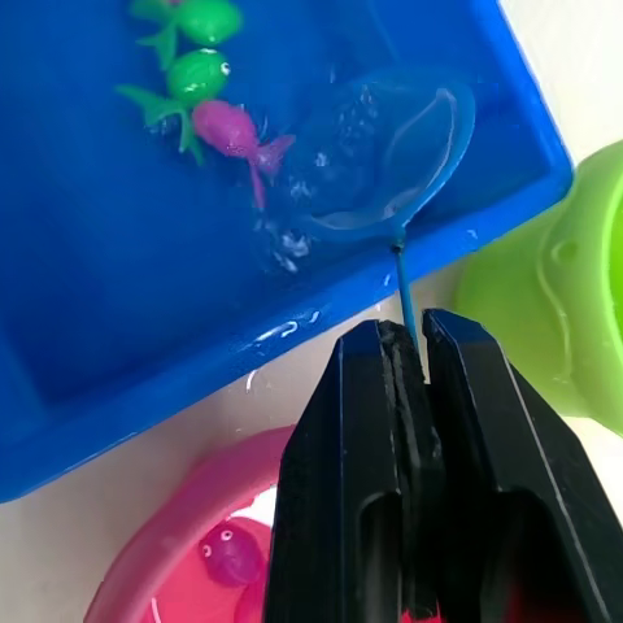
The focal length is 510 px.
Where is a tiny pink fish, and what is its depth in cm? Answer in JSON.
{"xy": [225, 126], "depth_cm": 17.5}
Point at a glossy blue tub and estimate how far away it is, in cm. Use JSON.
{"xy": [114, 291], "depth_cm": 16.3}
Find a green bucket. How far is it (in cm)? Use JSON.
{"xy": [596, 262], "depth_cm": 15.6}
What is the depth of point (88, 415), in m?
0.108
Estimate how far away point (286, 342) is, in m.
0.127
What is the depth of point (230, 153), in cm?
17.9
